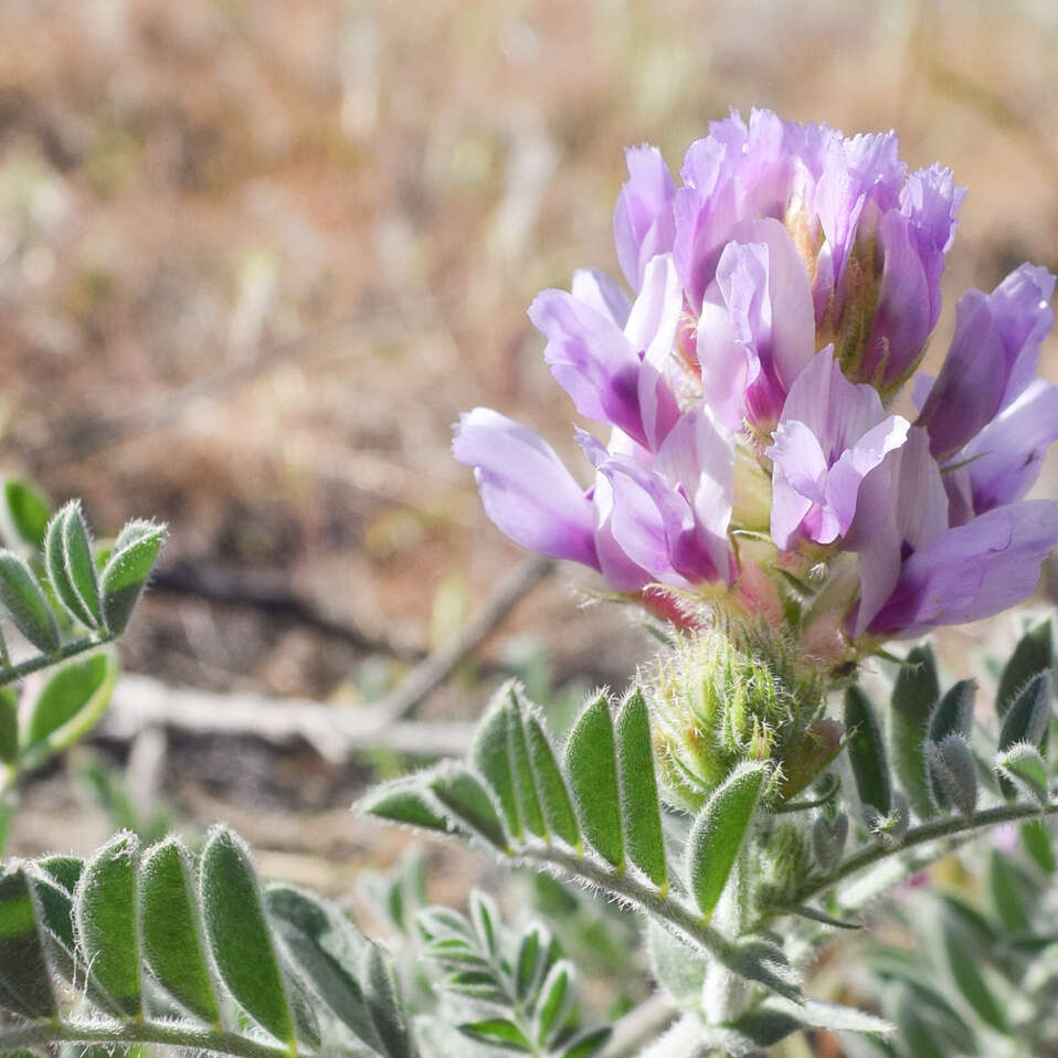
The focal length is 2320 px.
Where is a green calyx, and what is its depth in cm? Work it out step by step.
Pixel: (740, 712)
Endpoints: (649, 701), (837, 726)
Apparent span = sqrt((837 - 649)^2 + (726 - 701)^2) = 190 px
Real span ≈ 1.2 cm
Depth = focal length * real span / apparent span = 2320 * 1.2 / 190 = 14.7 cm
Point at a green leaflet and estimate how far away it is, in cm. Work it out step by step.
Pixel: (242, 934)
Endpoints: (211, 832), (278, 1043)
Apparent span = sqrt((278 - 211)^2 + (1043 - 832)^2) = 221 px
Real span ≈ 1.4 cm
Depth = focal length * real span / apparent span = 2320 * 1.4 / 221 = 14.7 cm
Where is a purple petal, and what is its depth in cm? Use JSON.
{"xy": [973, 570], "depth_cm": 14.9}
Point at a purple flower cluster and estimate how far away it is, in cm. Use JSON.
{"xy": [790, 400], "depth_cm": 14.7}
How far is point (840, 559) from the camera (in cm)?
15.1
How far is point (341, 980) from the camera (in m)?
0.16
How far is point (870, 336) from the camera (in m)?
0.15
